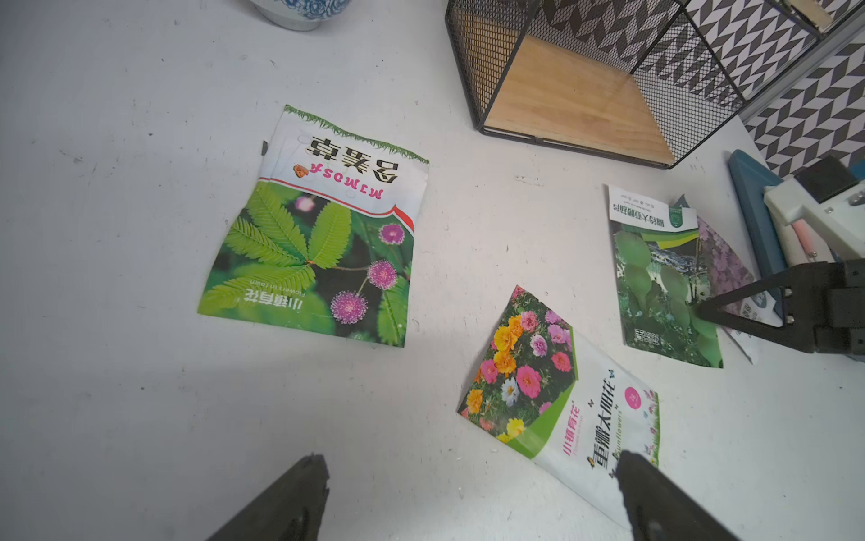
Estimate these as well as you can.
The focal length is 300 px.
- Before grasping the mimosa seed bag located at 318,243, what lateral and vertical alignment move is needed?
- 83 millimeters left; 22 millimeters up
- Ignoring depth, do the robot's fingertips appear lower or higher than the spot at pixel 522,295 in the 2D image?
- lower
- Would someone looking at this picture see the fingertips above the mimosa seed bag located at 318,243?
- no
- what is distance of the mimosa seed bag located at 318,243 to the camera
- 192 millimeters
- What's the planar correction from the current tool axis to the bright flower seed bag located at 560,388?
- 80 millimeters right; 75 millimeters down
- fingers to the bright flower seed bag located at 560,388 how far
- 149 millimeters
